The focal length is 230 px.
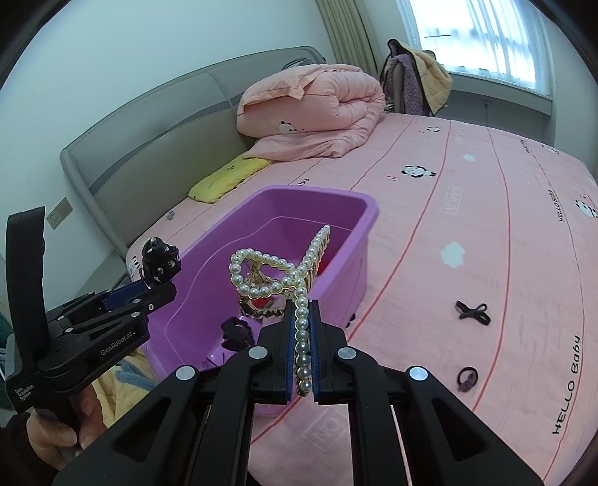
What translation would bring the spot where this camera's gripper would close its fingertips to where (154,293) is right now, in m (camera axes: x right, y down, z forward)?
(-0.122, -0.005, 0.031)

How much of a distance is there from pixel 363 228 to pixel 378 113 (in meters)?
1.213

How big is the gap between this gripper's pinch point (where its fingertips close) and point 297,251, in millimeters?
386

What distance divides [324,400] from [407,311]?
36.0cm

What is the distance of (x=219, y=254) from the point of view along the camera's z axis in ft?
1.319

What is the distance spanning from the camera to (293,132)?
3.194 feet

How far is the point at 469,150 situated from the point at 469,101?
1.921 m

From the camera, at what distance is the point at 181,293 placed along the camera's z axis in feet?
1.164

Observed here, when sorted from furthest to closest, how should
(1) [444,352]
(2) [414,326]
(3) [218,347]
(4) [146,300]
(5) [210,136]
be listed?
(5) [210,136], (3) [218,347], (2) [414,326], (1) [444,352], (4) [146,300]

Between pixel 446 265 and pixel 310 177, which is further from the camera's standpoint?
pixel 310 177

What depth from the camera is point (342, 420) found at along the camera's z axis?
0.267m

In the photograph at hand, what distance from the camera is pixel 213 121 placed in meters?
1.005

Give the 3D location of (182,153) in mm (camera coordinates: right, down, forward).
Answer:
(-591, -508, 956)

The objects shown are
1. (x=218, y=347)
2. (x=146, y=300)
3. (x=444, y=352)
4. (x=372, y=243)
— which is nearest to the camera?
(x=146, y=300)

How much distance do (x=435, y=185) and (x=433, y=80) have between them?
51.18 inches

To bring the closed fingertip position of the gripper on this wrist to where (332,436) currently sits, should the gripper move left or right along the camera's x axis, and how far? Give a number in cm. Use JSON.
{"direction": "right", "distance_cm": 4.5}

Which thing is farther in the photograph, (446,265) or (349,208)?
(446,265)

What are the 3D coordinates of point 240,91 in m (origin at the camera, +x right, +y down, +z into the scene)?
(-0.355, -0.965, 1.073)

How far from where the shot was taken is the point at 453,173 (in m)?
0.635

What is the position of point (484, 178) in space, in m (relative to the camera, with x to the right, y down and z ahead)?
(0.635, -0.262, 0.570)

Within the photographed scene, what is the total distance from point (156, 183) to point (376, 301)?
107.6cm

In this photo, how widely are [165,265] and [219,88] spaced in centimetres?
130.8

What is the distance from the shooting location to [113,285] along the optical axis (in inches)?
29.57

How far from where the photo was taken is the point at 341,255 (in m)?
0.251

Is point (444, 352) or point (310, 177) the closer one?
point (444, 352)

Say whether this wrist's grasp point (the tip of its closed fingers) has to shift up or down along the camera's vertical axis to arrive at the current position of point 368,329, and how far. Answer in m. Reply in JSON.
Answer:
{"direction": "down", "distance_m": 0.091}

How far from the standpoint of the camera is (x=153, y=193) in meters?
0.928
